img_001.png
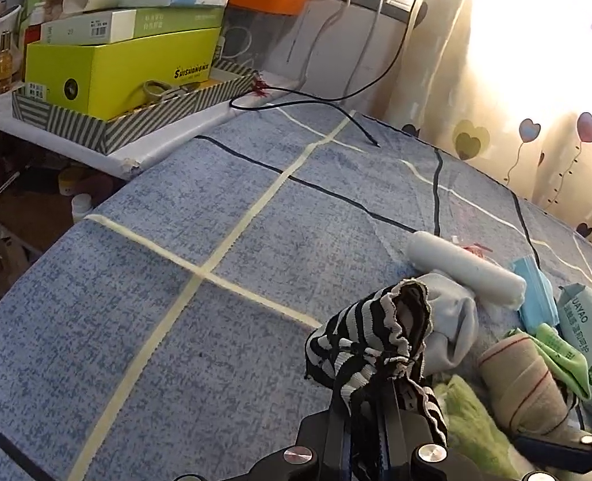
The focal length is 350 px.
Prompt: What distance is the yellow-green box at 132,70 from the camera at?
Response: The camera is 13.9 inches from the yellow-green box at 132,70.

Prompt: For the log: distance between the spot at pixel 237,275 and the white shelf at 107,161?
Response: Roughly 8.0 inches in a straight line.

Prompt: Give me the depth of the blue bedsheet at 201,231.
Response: Around 10.2 inches.

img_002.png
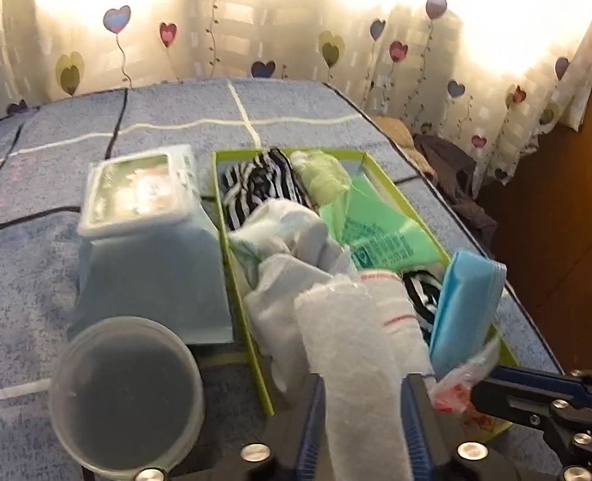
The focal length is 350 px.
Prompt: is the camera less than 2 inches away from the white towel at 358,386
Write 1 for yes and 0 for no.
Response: 0

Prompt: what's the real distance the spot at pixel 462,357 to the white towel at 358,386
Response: Best guess: 3.2 inches.

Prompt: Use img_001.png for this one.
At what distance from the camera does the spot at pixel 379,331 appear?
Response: It's about 4.0 inches away.

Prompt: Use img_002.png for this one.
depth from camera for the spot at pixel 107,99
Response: That's 17.7 inches.

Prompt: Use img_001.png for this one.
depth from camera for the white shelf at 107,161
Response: Approximately 12.5 inches.

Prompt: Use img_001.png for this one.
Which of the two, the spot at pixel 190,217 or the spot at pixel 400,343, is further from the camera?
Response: My answer is the spot at pixel 190,217.

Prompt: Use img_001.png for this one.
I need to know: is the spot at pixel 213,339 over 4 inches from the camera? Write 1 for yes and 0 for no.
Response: 1

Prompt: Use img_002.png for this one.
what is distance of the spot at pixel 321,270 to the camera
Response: Roughly 7.6 inches.

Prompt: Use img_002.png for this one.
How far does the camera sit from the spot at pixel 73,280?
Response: About 8.6 inches from the camera.

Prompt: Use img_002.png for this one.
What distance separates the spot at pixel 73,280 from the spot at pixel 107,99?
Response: That's roughly 14.0 inches.

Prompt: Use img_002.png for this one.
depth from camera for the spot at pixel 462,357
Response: Roughly 6.7 inches.

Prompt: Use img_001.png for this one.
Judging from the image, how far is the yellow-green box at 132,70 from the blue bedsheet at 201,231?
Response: Close to 9.9 inches.

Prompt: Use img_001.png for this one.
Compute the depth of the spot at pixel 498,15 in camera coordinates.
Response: The spot at pixel 498,15 sits about 18.1 inches away.

